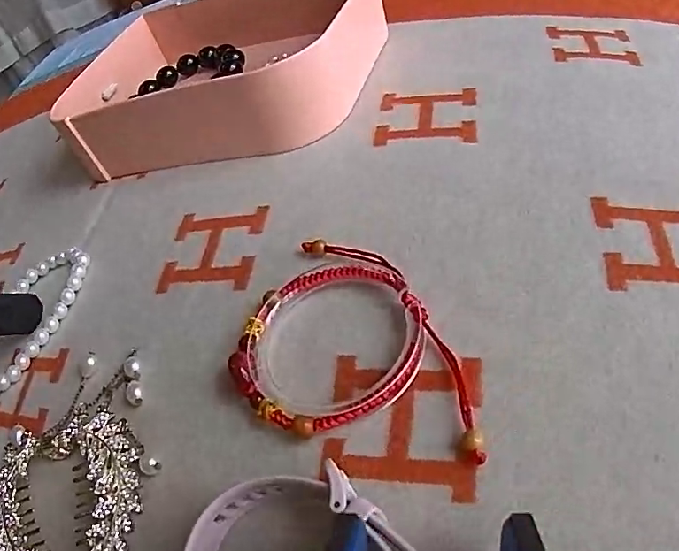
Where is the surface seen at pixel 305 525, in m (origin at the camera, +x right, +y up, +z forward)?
(-0.011, -0.070, 0.142)

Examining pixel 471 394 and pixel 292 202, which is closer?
pixel 471 394

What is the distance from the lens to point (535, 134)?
0.22 metres

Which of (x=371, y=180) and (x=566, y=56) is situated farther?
(x=566, y=56)

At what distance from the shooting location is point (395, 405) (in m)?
0.16

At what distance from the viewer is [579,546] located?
0.12 m

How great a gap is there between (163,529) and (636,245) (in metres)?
0.19

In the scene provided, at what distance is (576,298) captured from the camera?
0.16 m

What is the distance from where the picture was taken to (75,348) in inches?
8.61

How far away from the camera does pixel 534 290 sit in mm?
169

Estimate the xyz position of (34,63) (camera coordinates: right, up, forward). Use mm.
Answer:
(-860, 629, 1264)

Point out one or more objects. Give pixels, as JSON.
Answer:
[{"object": "white watch band", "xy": [219, 531]}]

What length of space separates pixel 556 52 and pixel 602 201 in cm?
11.9

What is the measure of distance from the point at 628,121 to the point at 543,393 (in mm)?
140

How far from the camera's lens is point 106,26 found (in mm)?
555

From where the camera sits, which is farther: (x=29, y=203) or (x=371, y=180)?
(x=29, y=203)

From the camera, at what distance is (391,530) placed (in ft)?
0.43

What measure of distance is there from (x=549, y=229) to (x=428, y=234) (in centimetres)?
4.4
